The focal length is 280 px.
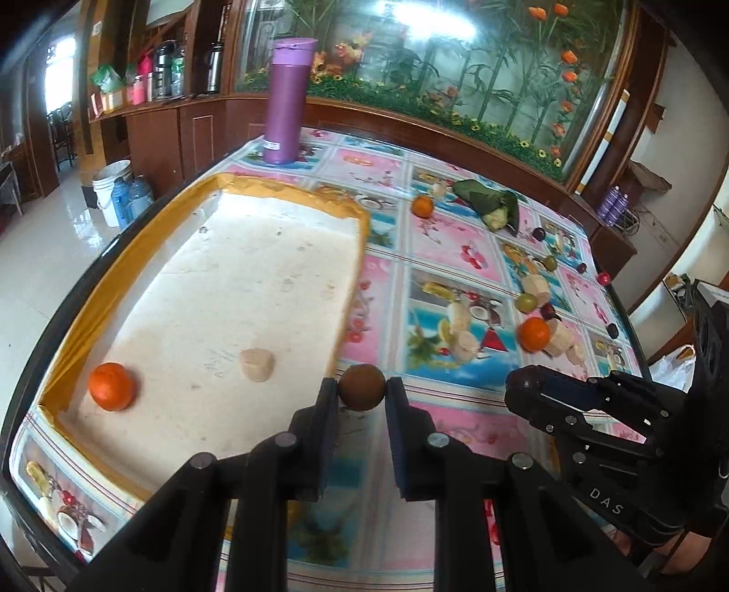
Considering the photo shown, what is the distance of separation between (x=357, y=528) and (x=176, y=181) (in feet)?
5.281

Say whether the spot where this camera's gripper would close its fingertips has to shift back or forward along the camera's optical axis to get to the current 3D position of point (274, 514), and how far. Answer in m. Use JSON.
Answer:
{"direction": "back", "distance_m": 0.083}

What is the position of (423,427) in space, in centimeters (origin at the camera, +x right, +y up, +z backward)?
(2.1, -3.7, -8.5)

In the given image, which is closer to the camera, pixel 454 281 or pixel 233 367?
pixel 233 367

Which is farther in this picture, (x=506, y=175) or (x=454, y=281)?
(x=506, y=175)

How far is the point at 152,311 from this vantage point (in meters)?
0.188

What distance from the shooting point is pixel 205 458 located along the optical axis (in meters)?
0.063

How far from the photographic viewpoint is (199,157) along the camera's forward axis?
1.088 metres

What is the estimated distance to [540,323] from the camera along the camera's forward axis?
0.240 metres

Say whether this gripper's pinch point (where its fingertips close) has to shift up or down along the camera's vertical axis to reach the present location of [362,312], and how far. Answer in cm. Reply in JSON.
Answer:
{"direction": "up", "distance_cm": 3.6}

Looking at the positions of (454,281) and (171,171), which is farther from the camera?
(171,171)

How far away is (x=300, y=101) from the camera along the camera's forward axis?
1.077ft

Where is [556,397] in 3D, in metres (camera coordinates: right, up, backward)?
(0.134, -0.057, -0.151)

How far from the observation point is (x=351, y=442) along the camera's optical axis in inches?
6.67

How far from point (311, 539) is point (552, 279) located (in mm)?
451

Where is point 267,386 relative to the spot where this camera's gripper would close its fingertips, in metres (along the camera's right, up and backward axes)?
(-0.063, -0.015, -0.048)

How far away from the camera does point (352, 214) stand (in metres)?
0.275

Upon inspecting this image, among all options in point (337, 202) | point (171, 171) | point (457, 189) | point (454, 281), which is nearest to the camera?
point (337, 202)

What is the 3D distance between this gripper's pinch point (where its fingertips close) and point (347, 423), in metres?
0.061

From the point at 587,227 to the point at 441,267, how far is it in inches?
54.11

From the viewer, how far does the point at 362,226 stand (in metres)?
0.269

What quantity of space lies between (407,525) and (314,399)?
10.7 centimetres

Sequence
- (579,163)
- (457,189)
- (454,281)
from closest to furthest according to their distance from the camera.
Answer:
(454,281)
(457,189)
(579,163)

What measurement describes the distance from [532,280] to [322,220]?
0.258 m

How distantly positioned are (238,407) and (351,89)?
4.305 feet

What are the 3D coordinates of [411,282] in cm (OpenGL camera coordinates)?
(5.1, 3.1, -27.6)

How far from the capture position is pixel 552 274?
1.240 ft
